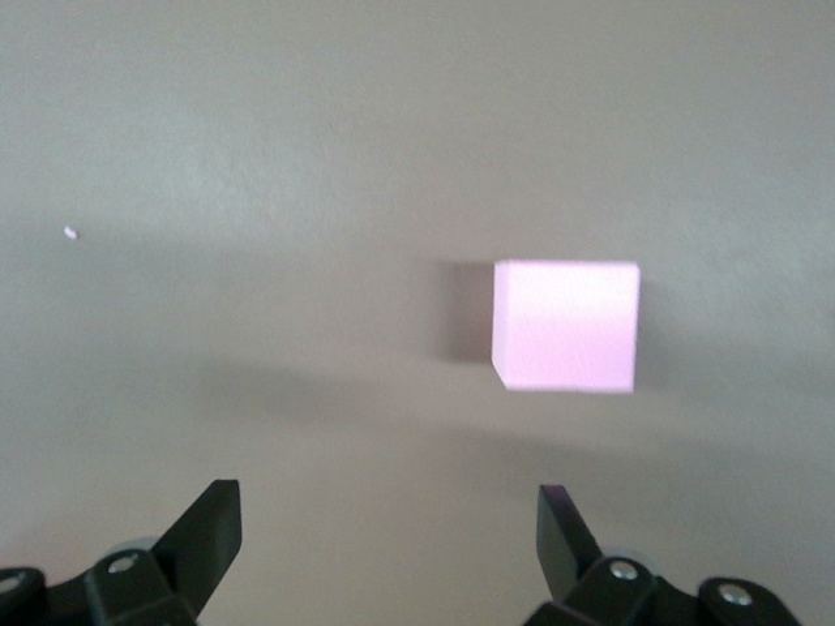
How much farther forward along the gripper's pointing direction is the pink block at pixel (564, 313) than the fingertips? about 77 millimetres
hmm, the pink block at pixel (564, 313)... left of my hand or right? right
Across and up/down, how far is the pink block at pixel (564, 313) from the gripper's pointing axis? 77 millimetres to the right; 58 millimetres up
